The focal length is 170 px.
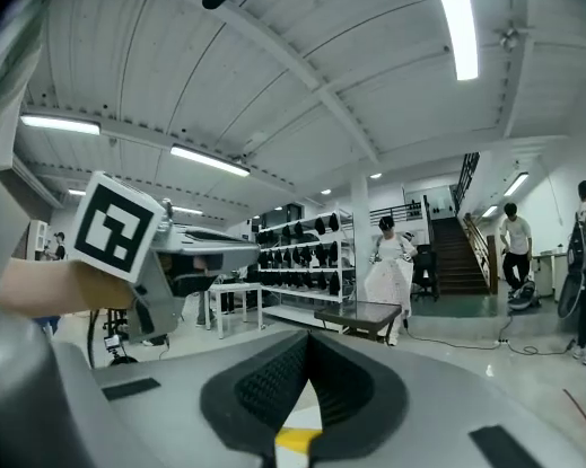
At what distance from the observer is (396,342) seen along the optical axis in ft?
5.51

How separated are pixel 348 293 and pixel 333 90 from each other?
2590 mm

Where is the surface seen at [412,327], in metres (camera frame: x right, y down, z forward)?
(1.670, 1.316, 1.841)

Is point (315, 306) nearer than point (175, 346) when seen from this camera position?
No

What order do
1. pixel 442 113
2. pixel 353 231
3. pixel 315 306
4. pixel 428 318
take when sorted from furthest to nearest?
pixel 315 306
pixel 353 231
pixel 428 318
pixel 442 113

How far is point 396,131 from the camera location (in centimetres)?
193.0

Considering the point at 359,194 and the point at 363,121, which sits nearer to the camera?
the point at 363,121

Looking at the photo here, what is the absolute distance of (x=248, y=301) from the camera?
3.85 m

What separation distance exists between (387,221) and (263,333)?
2439 mm

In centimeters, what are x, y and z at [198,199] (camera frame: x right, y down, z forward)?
(-246.2, -92.4, 419.7)

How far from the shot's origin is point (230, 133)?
7.197ft

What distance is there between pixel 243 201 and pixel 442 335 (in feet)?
16.77

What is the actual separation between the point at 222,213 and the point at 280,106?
13.369 ft

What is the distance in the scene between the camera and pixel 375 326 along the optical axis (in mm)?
970

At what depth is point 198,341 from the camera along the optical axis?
2008 mm

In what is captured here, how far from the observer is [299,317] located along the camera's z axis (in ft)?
8.64

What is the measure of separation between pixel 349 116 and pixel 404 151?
1.18 metres

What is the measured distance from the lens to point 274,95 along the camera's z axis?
1.62 m

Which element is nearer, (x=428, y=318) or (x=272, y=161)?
(x=428, y=318)

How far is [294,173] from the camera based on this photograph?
3.27m

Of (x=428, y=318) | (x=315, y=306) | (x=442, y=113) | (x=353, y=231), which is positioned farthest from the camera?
(x=315, y=306)

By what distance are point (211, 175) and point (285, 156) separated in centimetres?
157.8

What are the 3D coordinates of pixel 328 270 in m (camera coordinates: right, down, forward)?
(0.486, 0.505, 2.306)
